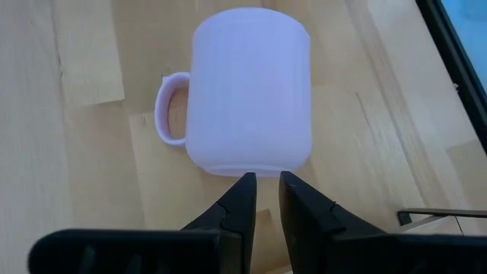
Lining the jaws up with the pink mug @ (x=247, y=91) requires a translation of 0.9 cm to the left and 3.4 cm up.
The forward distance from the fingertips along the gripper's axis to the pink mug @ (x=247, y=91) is 3.8 cm.
